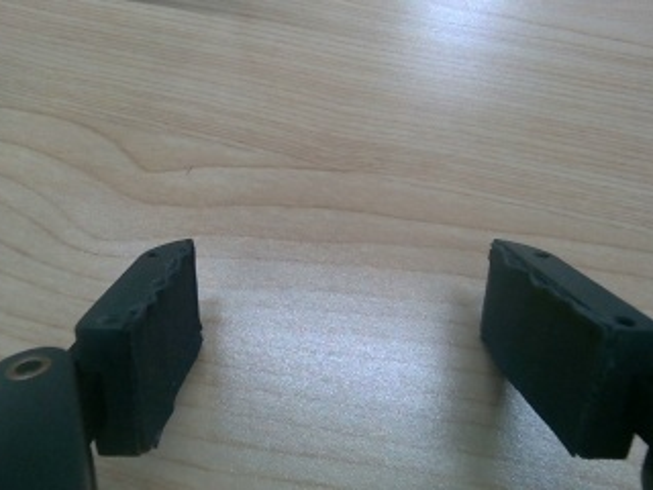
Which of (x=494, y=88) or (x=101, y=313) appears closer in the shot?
(x=101, y=313)

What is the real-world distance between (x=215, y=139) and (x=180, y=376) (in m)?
0.081

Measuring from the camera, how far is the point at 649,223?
0.432 ft

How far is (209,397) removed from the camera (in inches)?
4.09

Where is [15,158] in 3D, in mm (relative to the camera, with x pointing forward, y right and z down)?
(131, -96, -27)

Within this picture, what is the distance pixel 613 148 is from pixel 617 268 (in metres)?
0.043

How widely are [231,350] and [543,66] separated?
0.465 feet

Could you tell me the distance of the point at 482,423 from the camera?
0.343ft

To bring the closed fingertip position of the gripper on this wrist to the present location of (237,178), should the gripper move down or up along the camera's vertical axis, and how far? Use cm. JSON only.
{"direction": "up", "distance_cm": 2.6}

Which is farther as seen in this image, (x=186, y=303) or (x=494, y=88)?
(x=494, y=88)

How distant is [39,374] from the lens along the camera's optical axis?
5.8 centimetres

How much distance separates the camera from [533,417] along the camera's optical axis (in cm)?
10.6

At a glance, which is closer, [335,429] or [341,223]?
[335,429]

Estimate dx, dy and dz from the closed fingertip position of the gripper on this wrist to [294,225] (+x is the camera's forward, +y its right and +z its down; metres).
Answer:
(0.013, -0.012, -0.012)

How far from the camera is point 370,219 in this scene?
12.8cm

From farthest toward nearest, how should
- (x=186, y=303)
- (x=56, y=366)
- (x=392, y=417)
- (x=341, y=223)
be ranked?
(x=341, y=223), (x=392, y=417), (x=186, y=303), (x=56, y=366)

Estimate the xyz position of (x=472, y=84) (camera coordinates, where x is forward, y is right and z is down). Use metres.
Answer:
(0.153, 0.049, -0.054)

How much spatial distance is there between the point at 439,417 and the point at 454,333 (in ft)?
0.069

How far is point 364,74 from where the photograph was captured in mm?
153

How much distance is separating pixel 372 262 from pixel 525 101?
0.263ft

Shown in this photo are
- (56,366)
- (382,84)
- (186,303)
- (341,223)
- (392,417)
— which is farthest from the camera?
(382,84)

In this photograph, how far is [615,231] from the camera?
5.12 inches

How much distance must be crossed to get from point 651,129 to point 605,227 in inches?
1.74

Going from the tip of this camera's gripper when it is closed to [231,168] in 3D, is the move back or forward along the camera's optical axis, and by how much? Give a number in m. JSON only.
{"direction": "forward", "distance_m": 0.020}

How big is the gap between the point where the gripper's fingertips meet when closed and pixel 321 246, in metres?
0.013

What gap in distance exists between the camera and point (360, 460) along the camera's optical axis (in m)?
0.100

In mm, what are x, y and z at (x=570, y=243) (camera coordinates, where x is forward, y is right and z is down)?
(128, 68, 0)
